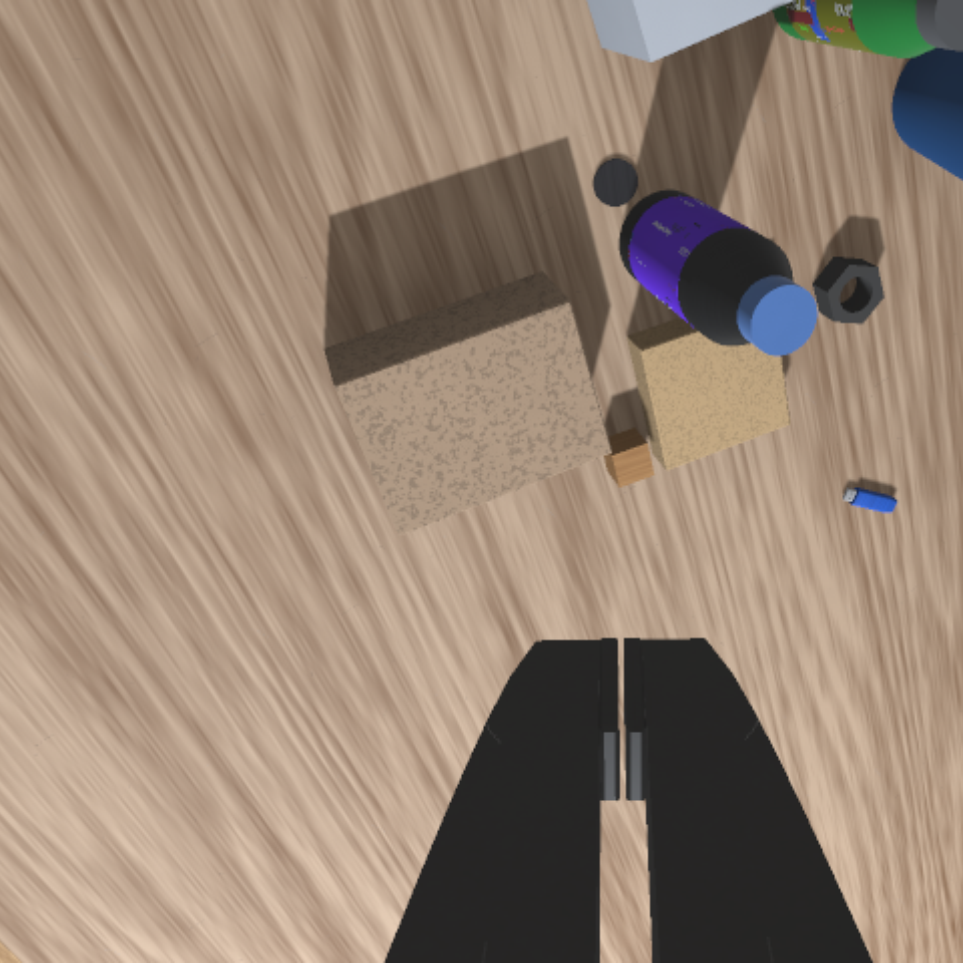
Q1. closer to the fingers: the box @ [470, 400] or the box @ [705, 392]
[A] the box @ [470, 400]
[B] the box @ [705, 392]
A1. [A]

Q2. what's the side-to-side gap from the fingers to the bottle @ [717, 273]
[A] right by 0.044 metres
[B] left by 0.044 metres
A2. [A]

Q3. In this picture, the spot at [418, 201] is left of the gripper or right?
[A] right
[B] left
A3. [B]

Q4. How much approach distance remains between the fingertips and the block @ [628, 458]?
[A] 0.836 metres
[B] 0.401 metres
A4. [B]

